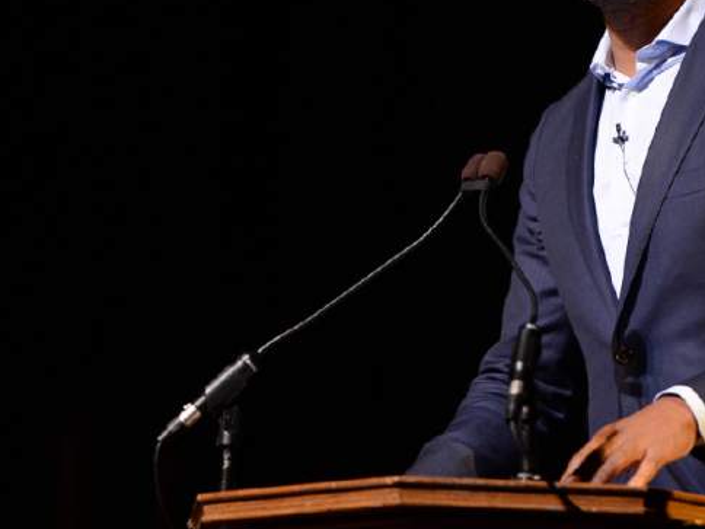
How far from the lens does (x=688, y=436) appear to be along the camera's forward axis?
14.1ft

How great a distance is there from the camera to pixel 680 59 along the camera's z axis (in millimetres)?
5428

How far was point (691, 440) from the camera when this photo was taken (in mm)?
4308

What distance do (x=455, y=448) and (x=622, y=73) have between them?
2.53 feet

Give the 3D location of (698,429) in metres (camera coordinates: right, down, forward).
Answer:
(0.39, 0.19, 4.33)

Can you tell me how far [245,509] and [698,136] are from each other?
1301 mm

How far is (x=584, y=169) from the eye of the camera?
17.8 ft

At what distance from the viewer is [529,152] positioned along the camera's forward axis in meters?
5.80

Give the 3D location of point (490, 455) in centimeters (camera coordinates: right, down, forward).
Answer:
(18, 25, 511)

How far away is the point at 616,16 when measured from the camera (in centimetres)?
554

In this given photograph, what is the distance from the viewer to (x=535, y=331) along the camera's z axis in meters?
4.19

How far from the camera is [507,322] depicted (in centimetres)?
567

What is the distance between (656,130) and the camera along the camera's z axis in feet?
16.9

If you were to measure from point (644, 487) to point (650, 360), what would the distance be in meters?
1.26

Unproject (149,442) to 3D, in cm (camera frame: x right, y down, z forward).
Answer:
(-45, 39, 849)

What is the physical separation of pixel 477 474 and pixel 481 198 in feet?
1.69
